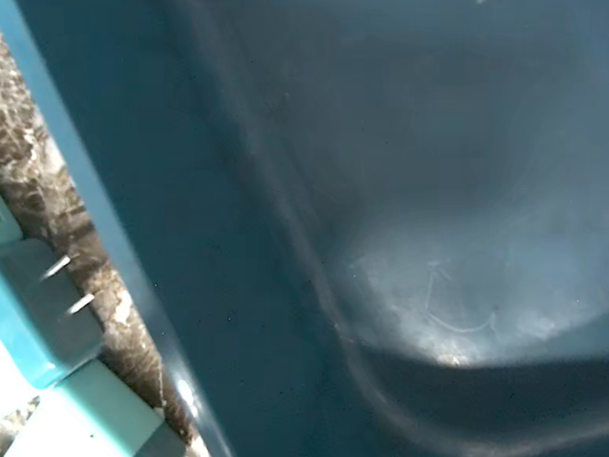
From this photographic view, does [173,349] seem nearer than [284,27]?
Yes

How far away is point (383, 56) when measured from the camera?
0.463 ft

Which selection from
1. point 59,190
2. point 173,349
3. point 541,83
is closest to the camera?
point 173,349

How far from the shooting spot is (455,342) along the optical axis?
0.15 m

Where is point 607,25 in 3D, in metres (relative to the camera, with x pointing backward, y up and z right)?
(-0.132, 0.044, 0.070)

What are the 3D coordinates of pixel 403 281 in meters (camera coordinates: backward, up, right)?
(-0.151, -0.014, 0.027)

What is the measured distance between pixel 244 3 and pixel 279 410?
9.9 cm

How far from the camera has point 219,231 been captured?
12.2 centimetres

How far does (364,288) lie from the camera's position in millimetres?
152

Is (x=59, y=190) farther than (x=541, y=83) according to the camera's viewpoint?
Yes

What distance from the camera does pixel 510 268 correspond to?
0.478 feet

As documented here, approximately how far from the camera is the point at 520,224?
5.65 inches

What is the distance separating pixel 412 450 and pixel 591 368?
2.02 inches

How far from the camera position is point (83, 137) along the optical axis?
0.302 ft

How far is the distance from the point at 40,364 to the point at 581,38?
0.545ft

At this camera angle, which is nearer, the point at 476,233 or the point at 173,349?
the point at 173,349

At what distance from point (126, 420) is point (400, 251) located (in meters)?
0.10

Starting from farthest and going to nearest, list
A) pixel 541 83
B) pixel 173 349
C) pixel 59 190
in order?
1. pixel 59 190
2. pixel 541 83
3. pixel 173 349

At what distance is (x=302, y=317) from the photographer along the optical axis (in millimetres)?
144

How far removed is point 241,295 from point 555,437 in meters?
0.10

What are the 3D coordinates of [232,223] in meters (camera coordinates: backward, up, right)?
(-0.129, 0.001, -0.018)

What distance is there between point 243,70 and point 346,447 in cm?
9.8

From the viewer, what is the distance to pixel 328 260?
0.15 metres
